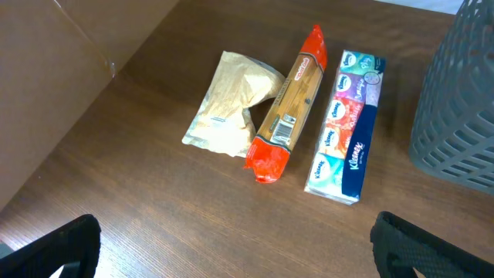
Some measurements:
Q1. What width must the gripper clear to close on the pasta packet near (289, 116)? Answer in a sentence.
A1. The real width of the pasta packet near (289, 116) is roughly 6.5 cm.

Q2. Estimate how far from the lens the pasta packet near (289, 116) is. Answer in a sentence.
A2. The pasta packet near (289, 116) has a depth from the camera of 42.8 cm.

